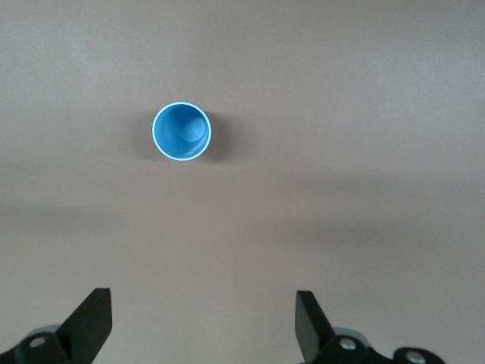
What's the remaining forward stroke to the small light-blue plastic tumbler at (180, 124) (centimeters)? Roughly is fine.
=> 37 centimeters
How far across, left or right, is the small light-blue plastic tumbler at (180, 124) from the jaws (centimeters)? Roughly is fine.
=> left: 6 centimeters
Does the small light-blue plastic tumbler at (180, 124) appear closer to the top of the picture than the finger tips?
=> yes
